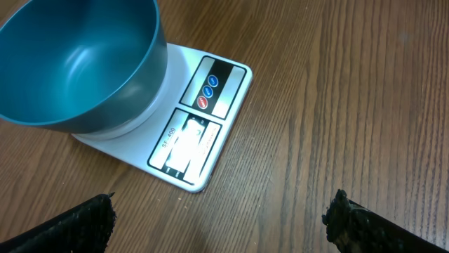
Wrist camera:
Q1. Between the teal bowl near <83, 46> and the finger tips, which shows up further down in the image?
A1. The finger tips are further down in the image.

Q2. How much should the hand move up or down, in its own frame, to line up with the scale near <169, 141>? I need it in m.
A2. The up/down move of the end effector in its own frame that lines it up with the scale near <169, 141> is 0.045 m down.

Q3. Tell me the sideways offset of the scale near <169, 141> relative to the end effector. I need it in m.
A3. Close to 0.057 m to the left.

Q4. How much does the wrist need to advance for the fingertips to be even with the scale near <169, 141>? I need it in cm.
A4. The scale near <169, 141> is 13.5 cm ahead.

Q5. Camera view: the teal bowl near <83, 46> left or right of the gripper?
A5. The answer is left.

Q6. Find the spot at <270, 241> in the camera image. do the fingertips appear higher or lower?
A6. The fingertips are higher in the camera image.

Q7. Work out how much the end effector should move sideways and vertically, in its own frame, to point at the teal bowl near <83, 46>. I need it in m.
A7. Move the gripper 0.171 m to the left and 0.039 m up.

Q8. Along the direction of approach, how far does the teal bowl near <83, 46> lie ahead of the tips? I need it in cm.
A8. 21.6 cm or so.

